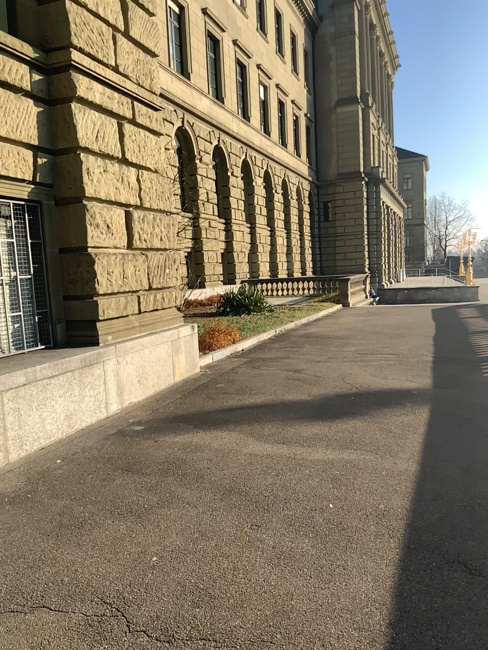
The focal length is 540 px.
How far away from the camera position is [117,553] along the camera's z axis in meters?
2.88

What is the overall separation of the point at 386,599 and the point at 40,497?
2.27 m

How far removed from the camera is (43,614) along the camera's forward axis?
240 cm

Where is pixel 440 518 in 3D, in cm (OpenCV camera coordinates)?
(118, 120, 324)

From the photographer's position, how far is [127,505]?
343 centimetres

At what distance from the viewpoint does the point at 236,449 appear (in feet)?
14.3

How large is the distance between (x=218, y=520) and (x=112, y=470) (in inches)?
44.8

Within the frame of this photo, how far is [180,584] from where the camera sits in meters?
2.60

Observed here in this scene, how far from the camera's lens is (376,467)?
3.99m

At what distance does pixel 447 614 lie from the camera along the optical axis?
2373 mm

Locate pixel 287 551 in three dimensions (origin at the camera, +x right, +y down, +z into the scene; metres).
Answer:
(0.24, 1.25, 2.89)

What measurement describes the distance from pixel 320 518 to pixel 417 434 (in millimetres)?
1768

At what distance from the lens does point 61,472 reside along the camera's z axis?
13.0 ft

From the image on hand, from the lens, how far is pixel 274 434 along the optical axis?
4.70 metres

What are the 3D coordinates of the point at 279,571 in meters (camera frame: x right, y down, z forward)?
(0.18, 1.27, 2.70)
